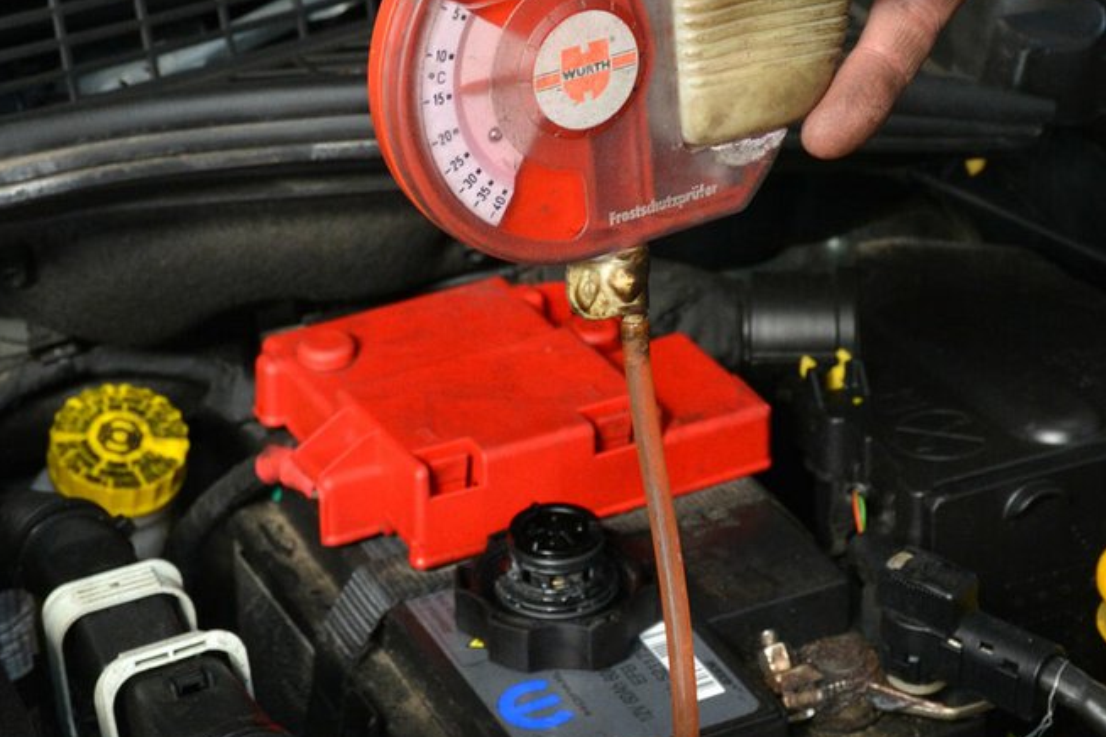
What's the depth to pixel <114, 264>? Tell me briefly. From the lens, pixel <114, 264> is about 1.29 m away.
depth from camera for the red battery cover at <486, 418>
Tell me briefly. The range from the camera to the red battery cover at <486, 418> is 1.20 m.
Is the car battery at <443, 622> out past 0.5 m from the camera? Yes
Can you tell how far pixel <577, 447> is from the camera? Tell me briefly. From the viewpoint of this photo, pixel <577, 447> is 1.19 m away.
